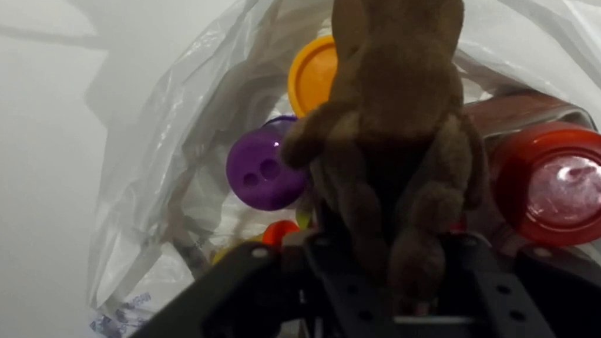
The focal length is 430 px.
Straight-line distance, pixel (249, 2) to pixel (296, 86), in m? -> 0.046
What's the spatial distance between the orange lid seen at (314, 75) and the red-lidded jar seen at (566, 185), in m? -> 0.119
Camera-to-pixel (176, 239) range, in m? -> 0.272
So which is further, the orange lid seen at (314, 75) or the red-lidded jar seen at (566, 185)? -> orange lid
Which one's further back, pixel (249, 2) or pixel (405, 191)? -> pixel (249, 2)
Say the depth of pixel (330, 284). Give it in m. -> 0.099
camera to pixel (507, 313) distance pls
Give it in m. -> 0.091
